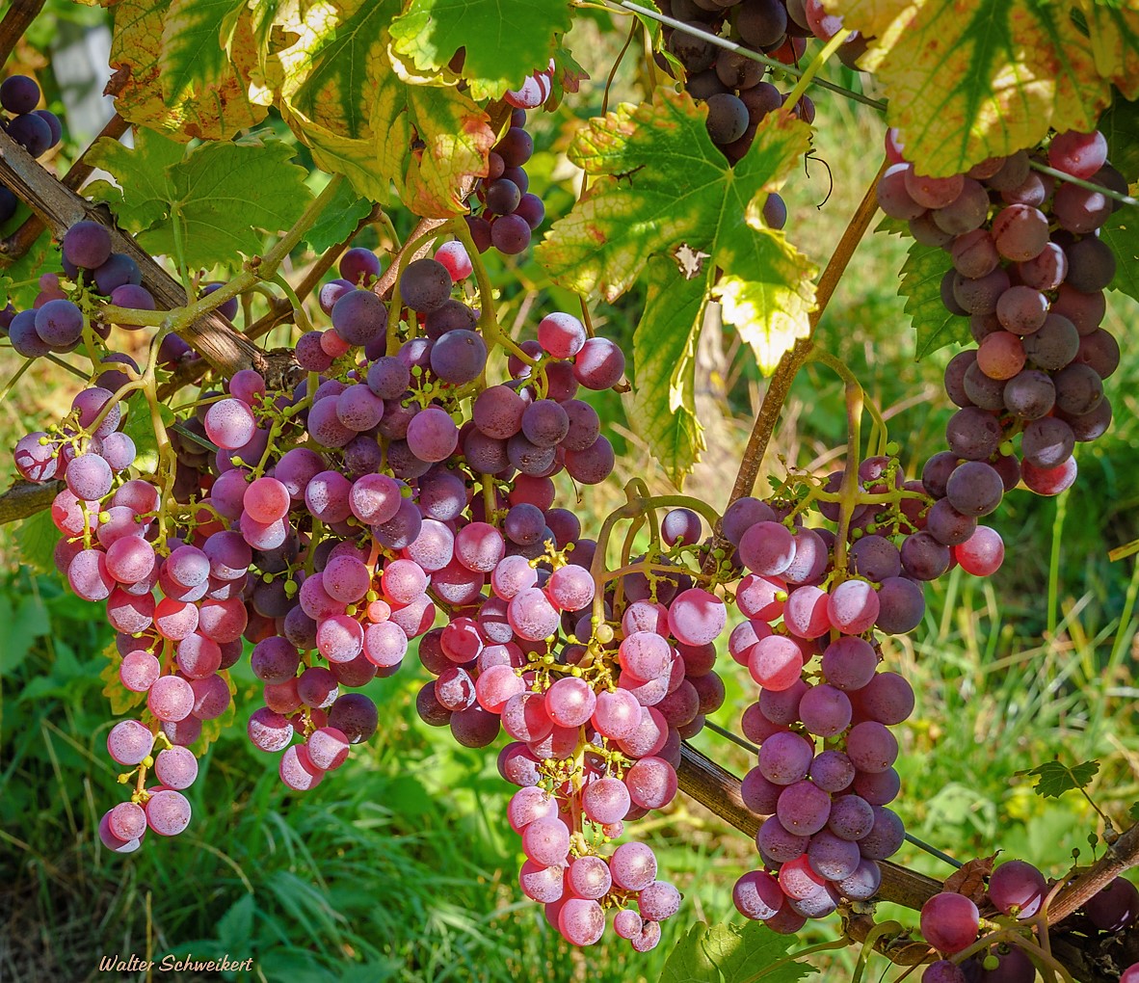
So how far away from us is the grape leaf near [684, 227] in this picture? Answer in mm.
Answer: Looks like 541 mm.
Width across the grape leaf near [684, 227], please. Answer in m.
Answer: The grape leaf near [684, 227]: about 0.098 m.
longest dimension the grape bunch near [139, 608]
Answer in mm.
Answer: Somewhere around 163 mm.
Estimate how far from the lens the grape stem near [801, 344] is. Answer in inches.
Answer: 22.1 in from the camera.
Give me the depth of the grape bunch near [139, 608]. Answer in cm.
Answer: The grape bunch near [139, 608] sits about 59.2 cm away.
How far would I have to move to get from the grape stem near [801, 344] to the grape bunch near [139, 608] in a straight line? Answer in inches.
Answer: Estimated: 10.1 in.
